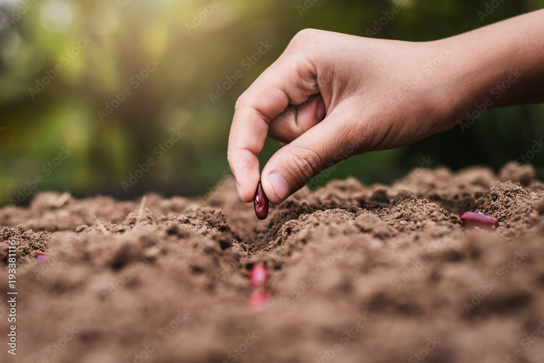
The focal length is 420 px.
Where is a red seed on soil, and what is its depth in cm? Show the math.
Pixel: (260, 203)
Endpoints: (259, 182), (262, 219)
Size in the image = √((262 − 259)² + (219 − 182)²) = 37 px
Actual size ≈ 1.6 cm
Distance = focal length × actual size / size in the image = 420 × 1.6 / 37 = 18.2 cm
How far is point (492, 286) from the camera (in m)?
0.108
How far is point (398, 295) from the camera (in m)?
0.109
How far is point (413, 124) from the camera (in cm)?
19.1
